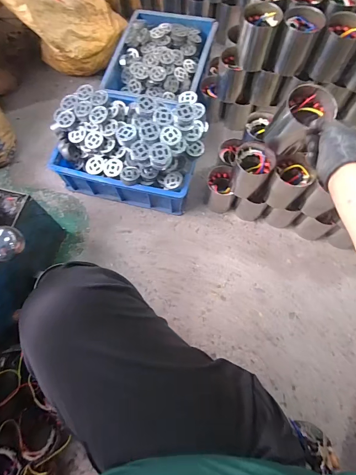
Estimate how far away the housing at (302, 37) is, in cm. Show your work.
Opposite edges: (307, 6), (290, 77)
Actual size: about 18.9 cm
Size in pixels = sqrt((307 - 290)^2 + (77 - 6)^2) = 73 px
Focal length: about 310 px
Distance from the camera = focal length * actual size / size in pixels = 310 * 18.9 / 73 = 80.3 cm
